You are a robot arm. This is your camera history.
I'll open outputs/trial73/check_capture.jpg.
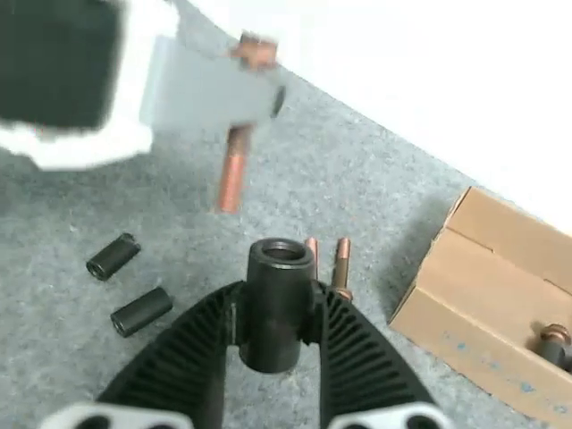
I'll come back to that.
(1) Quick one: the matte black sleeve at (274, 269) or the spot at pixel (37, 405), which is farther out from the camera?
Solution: spot at pixel (37, 405)
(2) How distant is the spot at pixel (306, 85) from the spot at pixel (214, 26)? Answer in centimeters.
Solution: 19.0
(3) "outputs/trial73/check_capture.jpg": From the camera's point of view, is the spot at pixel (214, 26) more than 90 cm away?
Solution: no
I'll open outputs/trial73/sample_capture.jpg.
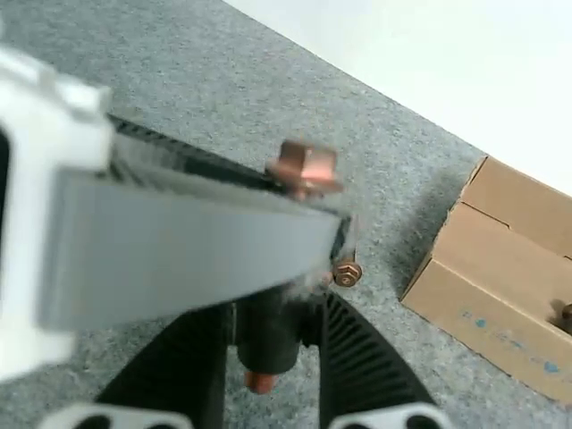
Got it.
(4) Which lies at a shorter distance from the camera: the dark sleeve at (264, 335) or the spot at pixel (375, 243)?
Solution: dark sleeve at (264, 335)
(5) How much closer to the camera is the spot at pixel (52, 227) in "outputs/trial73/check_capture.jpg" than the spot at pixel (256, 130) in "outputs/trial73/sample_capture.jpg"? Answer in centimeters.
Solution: 8.7
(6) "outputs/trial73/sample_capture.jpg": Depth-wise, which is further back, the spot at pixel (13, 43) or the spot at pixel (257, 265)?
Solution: spot at pixel (13, 43)
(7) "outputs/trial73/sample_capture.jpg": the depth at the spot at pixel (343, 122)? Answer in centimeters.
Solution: 43.2
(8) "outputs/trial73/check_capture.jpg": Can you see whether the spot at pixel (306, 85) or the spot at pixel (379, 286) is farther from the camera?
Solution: spot at pixel (306, 85)
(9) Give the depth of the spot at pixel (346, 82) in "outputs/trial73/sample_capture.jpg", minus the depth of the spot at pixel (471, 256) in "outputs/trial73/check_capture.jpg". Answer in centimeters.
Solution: 12.7
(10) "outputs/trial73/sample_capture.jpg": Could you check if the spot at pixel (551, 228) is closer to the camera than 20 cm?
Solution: no
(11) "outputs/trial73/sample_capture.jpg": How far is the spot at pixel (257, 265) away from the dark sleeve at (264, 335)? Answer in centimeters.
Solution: 4.2
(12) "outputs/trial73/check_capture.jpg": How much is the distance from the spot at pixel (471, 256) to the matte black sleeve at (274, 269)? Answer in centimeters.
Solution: 31.3
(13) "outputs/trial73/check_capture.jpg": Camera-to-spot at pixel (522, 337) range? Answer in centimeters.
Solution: 31.7
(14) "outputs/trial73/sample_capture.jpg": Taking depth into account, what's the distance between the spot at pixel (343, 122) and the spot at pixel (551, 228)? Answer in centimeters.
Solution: 21.9
